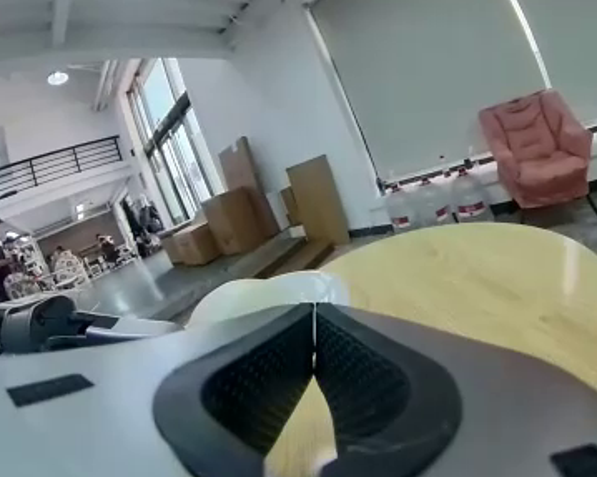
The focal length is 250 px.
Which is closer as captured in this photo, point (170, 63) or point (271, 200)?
point (271, 200)

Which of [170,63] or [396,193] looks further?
[170,63]

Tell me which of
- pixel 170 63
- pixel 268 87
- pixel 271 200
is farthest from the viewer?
pixel 170 63

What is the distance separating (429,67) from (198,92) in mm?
3202

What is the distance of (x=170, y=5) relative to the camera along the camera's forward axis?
1603 millimetres

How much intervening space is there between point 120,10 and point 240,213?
7.833ft

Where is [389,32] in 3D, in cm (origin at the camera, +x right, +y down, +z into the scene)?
(78.4, -174.0, 161.4)

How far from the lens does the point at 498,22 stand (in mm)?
1082

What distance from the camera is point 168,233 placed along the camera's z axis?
3538 millimetres

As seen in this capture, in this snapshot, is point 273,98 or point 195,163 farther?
point 195,163

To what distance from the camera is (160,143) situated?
5200 mm

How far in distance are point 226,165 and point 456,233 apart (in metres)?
3.080

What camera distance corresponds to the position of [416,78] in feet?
5.550

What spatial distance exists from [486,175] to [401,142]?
2.630 feet

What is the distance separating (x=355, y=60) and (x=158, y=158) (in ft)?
17.121

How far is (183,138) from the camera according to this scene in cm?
470.9

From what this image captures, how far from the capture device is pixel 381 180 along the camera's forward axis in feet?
7.641

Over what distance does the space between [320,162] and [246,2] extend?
1.997m

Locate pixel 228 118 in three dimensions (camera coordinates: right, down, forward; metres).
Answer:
(-0.971, -1.583, 3.086)

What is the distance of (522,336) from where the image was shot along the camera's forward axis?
0.226m

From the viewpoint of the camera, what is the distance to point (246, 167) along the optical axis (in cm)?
289.8

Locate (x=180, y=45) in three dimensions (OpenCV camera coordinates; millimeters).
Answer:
(-1325, -1997, 2075)

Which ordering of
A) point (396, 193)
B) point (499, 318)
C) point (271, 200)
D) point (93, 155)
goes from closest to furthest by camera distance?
1. point (499, 318)
2. point (396, 193)
3. point (271, 200)
4. point (93, 155)
